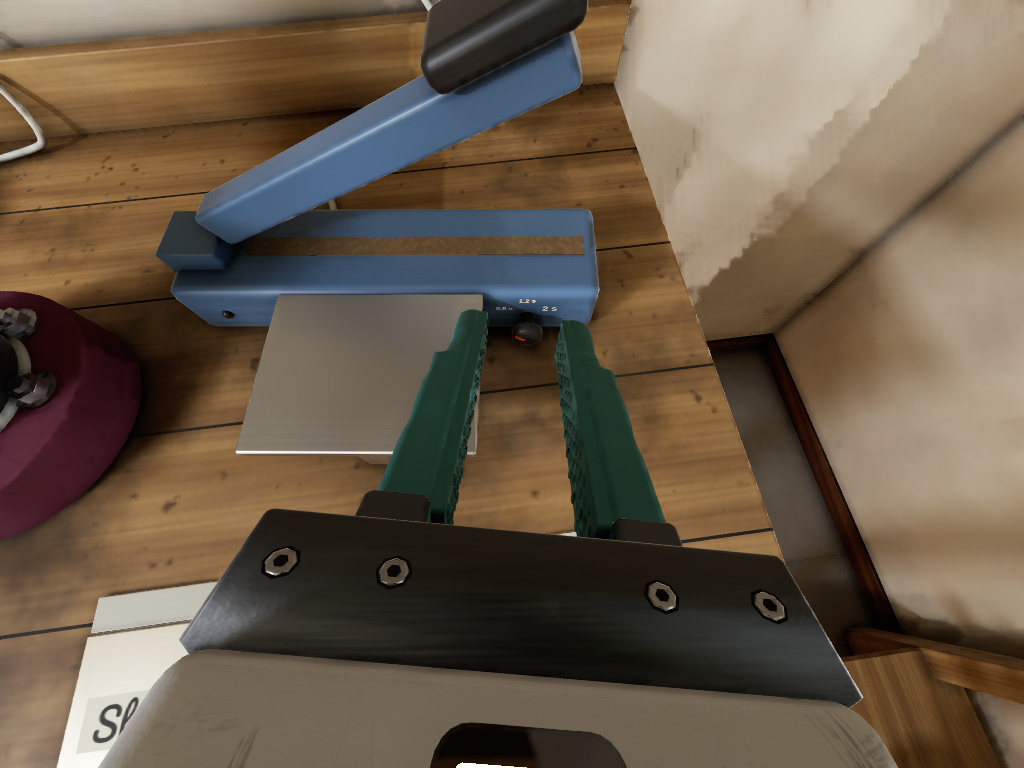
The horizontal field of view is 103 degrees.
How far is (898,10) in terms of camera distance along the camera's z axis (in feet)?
1.447

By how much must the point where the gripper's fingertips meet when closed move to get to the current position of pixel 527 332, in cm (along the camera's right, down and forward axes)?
(0.6, -1.5, 11.5)

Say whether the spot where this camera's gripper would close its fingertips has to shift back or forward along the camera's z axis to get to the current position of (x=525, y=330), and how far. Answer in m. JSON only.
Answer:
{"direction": "forward", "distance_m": 0.115}

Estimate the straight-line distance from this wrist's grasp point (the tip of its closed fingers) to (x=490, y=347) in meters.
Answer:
0.155

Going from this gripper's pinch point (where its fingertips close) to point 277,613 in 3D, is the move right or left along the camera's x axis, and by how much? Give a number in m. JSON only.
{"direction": "left", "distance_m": 0.033}

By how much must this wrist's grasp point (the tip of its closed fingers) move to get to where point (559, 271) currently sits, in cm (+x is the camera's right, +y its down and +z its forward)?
(2.8, -5.7, 11.3)

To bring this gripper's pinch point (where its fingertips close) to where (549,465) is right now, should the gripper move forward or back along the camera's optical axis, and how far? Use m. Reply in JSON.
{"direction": "forward", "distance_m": 0.116}

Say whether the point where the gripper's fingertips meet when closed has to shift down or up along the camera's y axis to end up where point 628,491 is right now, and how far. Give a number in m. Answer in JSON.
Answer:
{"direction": "down", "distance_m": 0.043}

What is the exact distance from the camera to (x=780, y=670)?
5.0cm

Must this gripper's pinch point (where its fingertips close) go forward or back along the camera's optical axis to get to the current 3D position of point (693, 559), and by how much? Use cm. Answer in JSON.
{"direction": "back", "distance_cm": 10.5}

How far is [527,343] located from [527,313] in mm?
21

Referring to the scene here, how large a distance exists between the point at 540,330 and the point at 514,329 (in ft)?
0.060

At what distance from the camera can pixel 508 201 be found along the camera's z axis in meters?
0.379

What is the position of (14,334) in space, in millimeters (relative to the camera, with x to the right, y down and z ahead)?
(-335, -33, 274)

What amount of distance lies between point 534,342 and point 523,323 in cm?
1.8

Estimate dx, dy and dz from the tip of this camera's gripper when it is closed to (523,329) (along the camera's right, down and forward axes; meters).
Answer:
(0.004, -0.017, 0.115)

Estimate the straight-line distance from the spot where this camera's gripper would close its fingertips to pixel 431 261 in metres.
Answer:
0.148

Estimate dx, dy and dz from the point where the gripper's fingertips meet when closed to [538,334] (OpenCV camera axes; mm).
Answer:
(14, -14, 118)

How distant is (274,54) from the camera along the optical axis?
1.248 ft

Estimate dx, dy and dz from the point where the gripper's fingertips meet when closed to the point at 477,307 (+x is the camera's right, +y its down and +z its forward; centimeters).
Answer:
(-2.7, -3.0, 10.3)
